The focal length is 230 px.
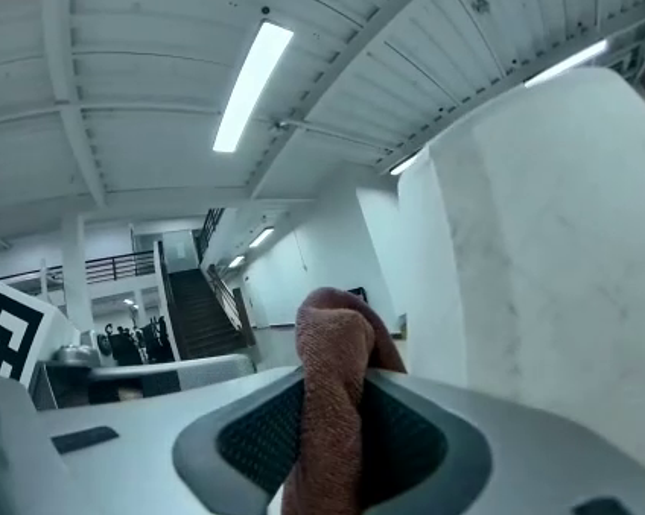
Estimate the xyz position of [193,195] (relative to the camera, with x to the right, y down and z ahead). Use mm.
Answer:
(-1814, -874, 2951)

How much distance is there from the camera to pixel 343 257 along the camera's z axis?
3.806m

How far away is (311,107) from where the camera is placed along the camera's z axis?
1998 mm

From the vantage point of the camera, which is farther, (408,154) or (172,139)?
(408,154)

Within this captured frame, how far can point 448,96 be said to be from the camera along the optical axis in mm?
2352

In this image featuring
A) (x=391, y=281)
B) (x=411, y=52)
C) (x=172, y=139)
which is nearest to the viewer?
(x=411, y=52)

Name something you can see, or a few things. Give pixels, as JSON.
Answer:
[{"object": "shade", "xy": [575, 286]}, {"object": "cloth", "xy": [329, 444]}]

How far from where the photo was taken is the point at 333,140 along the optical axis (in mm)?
2856

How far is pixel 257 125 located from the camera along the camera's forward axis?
7.361 feet

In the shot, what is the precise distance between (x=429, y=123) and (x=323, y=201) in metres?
2.149

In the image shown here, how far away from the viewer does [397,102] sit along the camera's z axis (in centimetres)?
239.0

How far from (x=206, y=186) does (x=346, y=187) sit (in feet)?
6.951

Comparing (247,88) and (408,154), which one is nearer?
(247,88)

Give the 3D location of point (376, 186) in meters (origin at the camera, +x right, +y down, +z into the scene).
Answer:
(0.923, -1.235, 3.774)

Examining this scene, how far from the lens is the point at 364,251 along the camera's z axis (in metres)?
3.450

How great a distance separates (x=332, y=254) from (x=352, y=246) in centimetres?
48.8

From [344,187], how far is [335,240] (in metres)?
0.908

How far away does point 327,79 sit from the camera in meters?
1.760
